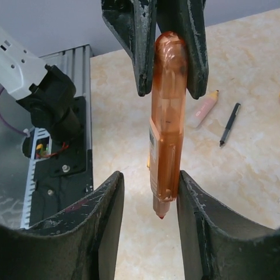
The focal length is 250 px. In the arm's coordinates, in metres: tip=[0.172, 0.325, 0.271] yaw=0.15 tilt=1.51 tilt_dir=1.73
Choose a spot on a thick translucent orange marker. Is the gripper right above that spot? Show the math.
Thick translucent orange marker: pixel (167, 134)
Where the gripper would land: (150, 176)
Gap right in the picture ≈ 0.015 m
Gap up in the picture ≈ -0.005 m, after correcting for the viewing angle (in raw pixels, the point is above the landing spot)
Picture right, in the arm's axes = (cos(yaw), sin(yaw)) = (cos(0.15), sin(0.15)) = (0.989, 0.149)
Picture up, in the arm's axes = (-sin(yaw), cos(yaw)) = (-0.149, 0.989)
Move = gap right · picture right + gap up · picture up = 0.015 · (0.989, 0.149) + (-0.005) · (-0.149, 0.989) = (0.016, -0.003) m
New position = tip + move = (0.172, 0.325) + (0.016, -0.003) = (0.188, 0.322) m
Length of the move = √(0.016² + (-0.003)²) = 0.016 m
Lined up (within 0.02 m)? 0.016 < 0.02, so yes
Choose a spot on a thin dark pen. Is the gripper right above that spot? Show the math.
Thin dark pen: pixel (229, 123)
Where the gripper would land: (150, 176)
Gap right in the picture ≈ 0.109 m
Gap up in the picture ≈ 0.232 m
Picture right, in the arm's axes = (cos(yaw), sin(yaw)) = (cos(0.15), sin(0.15)) = (0.989, 0.149)
Picture up, in the arm's axes = (-sin(yaw), cos(yaw)) = (-0.149, 0.989)
Move = gap right · picture right + gap up · picture up = 0.109 · (0.989, 0.149) + 0.232 · (-0.149, 0.989) = (0.073, 0.246) m
New position = tip + move = (0.172, 0.325) + (0.073, 0.246) = (0.245, 0.571) m
Length of the move = √(0.073² + 0.246²) = 0.257 m
Lined up (within 0.02 m)? 0.257 ≥ 0.02, so no
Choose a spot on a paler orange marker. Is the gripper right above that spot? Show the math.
Paler orange marker: pixel (203, 107)
Where the gripper would land: (150, 176)
Gap right in the picture ≈ 0.065 m
Gap up in the picture ≈ 0.273 m
Picture right, in the arm's axes = (cos(yaw), sin(yaw)) = (cos(0.15), sin(0.15)) = (0.989, 0.149)
Picture up, in the arm's axes = (-sin(yaw), cos(yaw)) = (-0.149, 0.989)
Move = gap right · picture right + gap up · picture up = 0.065 · (0.989, 0.149) + 0.273 · (-0.149, 0.989) = (0.024, 0.280) m
New position = tip + move = (0.172, 0.325) + (0.024, 0.280) = (0.196, 0.605) m
Length of the move = √(0.024² + 0.280²) = 0.281 m
Lined up (within 0.02 m)? 0.281 ≥ 0.02, so no
